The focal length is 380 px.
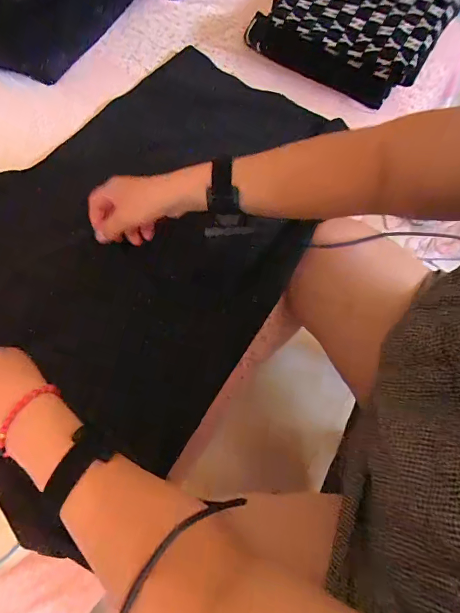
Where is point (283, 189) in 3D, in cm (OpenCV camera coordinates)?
(5.4, -12.6, 40.4)

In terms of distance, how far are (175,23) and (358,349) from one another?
666 millimetres

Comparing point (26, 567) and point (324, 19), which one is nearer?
point (26, 567)

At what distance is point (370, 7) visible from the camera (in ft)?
1.95

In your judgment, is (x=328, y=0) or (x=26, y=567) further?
(x=328, y=0)

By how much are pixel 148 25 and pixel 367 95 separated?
41.9 centimetres

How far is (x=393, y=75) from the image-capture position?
0.59 m

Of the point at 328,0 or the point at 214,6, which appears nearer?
the point at 328,0

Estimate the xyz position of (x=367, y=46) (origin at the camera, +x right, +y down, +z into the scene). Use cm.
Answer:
(20.3, -39.6, 57.7)

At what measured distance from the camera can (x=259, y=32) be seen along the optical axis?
62.2cm

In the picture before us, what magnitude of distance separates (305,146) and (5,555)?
494mm

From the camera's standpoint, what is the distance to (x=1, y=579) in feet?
1.14

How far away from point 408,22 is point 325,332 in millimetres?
487

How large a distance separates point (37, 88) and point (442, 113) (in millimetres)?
598

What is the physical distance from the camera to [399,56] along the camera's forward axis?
57.1 centimetres

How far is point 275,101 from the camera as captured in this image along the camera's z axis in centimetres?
62.6

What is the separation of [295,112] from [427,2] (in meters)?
0.25

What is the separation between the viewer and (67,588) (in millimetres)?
359

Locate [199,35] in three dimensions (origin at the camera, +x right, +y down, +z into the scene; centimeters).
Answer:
(-6.2, -50.5, 67.7)

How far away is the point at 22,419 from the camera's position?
0.29 metres

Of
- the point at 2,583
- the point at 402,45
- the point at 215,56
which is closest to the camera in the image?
the point at 2,583

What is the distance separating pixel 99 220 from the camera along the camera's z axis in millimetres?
439

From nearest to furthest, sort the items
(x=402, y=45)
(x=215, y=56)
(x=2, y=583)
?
(x=2, y=583) < (x=402, y=45) < (x=215, y=56)
